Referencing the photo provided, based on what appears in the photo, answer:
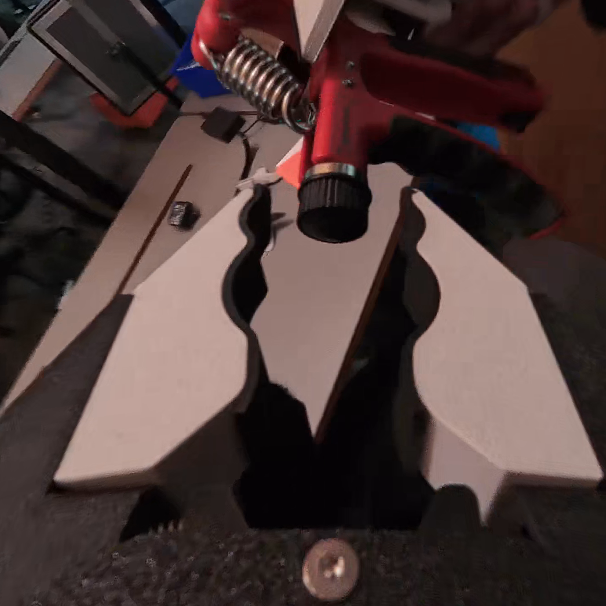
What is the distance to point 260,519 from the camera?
68.2 centimetres

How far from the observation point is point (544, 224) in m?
0.186

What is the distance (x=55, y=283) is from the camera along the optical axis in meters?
2.677

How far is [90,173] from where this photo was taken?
4.013 feet

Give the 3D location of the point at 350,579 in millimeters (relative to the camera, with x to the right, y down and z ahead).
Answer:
(6, 30, 55)

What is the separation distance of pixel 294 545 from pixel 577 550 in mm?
33

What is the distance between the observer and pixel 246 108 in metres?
1.090

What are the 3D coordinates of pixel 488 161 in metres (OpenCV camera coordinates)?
(0.074, -0.057, 0.173)

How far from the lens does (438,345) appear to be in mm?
83

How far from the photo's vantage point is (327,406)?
704 millimetres

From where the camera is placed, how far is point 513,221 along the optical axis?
18.6cm

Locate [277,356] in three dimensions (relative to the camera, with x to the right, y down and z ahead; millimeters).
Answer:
(-36, 77, 776)

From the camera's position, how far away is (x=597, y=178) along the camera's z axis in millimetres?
672

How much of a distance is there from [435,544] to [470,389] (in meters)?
0.027
